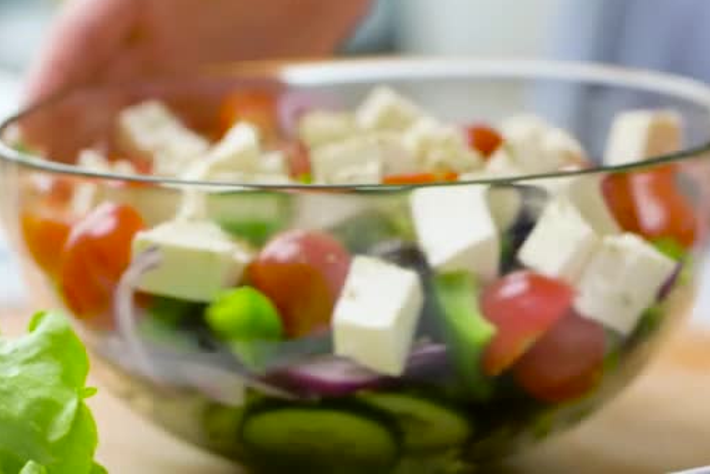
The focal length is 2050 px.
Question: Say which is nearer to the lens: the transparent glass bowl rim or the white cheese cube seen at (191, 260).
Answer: The white cheese cube.

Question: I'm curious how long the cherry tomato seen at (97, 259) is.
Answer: 0.028 meters.

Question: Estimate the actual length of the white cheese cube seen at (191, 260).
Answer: 0.027 meters.

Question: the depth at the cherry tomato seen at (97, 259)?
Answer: 0.494 meters.

